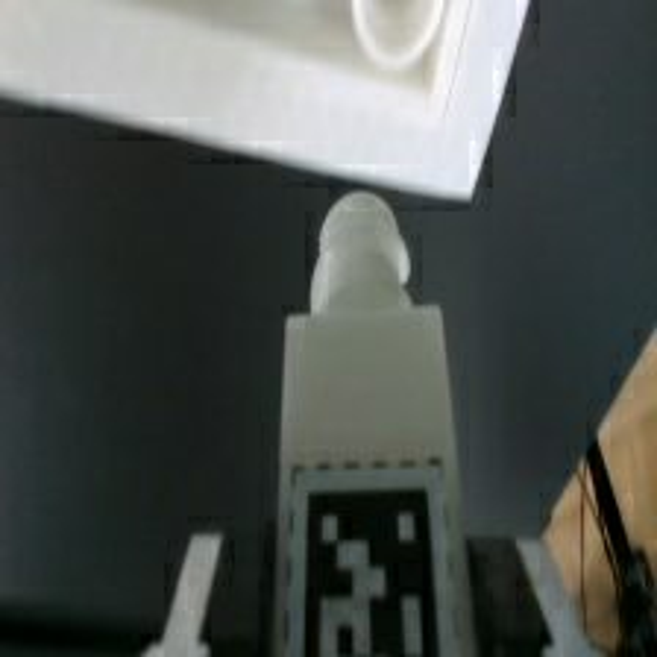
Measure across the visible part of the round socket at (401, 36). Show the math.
Real span ≈ 2.8 cm
Edge pixels: (359, 36), (432, 36)
Span in pixels = 432 − 359 = 73 px
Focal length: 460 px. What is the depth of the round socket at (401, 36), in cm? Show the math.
Distance = focal length × real span / span in pixels = 460 × 2.8 / 73 = 17.6 cm
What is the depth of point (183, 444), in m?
0.309
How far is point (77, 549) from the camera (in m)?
0.358
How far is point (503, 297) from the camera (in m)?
0.265
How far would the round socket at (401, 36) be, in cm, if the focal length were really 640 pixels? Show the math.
Distance = focal length × real span / span in pixels = 640 × 2.8 / 73 = 24.5 cm
